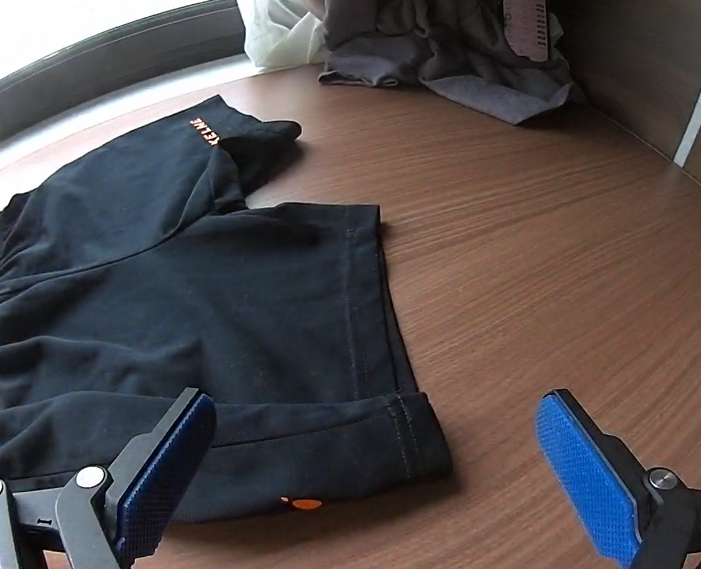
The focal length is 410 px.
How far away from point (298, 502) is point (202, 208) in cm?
19.3

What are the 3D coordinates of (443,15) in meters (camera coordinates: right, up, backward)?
(0.104, 0.310, -0.388)

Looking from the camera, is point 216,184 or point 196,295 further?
point 216,184

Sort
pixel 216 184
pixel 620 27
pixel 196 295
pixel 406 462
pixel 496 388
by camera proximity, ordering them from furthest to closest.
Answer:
pixel 620 27 > pixel 216 184 > pixel 196 295 > pixel 496 388 > pixel 406 462

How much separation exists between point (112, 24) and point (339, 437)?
2.201 feet

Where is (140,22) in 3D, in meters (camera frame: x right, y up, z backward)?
(-0.327, 0.390, -0.464)

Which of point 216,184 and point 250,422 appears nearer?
point 250,422

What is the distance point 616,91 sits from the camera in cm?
38.7

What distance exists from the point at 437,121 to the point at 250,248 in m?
0.23

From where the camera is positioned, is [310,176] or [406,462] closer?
[406,462]

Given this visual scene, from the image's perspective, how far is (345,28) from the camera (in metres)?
0.41

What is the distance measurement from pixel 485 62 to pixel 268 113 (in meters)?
0.26

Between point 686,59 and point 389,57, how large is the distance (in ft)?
1.15

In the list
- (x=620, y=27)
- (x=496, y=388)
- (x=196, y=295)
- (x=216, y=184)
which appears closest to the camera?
(x=496, y=388)

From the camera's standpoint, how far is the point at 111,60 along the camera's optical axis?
0.47 meters

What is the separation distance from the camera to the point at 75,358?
0.618 ft

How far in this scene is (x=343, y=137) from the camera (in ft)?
1.13

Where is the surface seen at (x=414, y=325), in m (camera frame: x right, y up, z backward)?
(0.034, -0.022, -0.214)

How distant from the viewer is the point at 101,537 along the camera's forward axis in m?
0.05

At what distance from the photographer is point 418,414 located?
0.16 meters

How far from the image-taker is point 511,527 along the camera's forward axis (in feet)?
0.46

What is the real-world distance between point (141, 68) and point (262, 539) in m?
0.63

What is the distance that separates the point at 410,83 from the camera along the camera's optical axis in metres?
0.43
